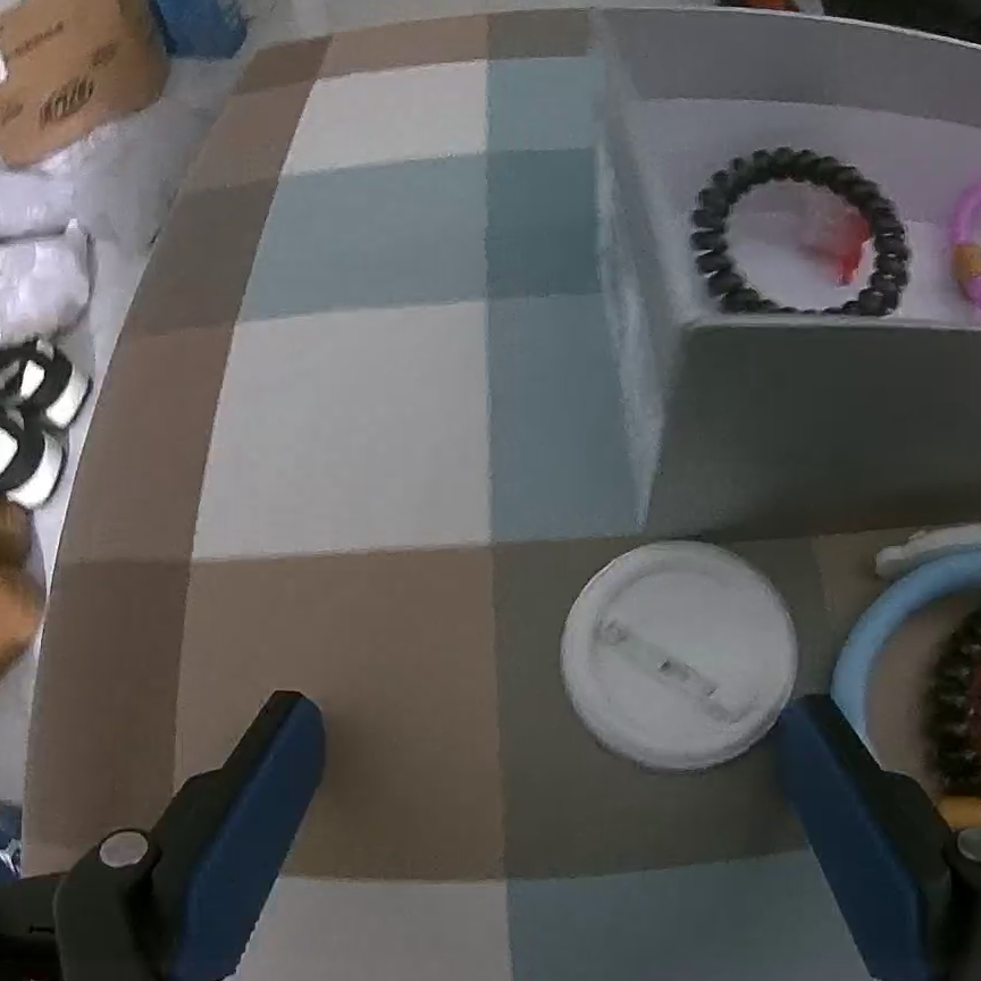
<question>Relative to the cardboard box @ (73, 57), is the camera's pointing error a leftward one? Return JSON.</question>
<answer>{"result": "no"}</answer>
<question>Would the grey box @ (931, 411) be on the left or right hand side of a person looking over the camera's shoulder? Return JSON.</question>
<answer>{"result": "right"}</answer>
